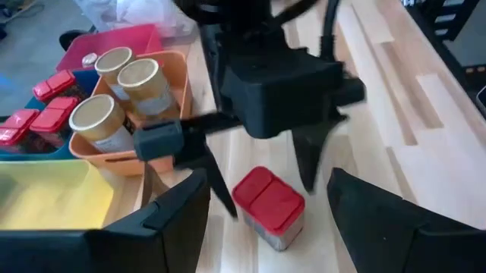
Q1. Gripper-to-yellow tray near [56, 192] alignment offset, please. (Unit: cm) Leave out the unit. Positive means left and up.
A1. (31, -15)

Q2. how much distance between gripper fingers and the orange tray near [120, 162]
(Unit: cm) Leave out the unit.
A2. 29

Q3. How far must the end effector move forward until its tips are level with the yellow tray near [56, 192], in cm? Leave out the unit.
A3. 23

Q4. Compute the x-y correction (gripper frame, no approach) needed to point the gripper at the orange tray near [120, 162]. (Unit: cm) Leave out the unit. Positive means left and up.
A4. (18, -9)

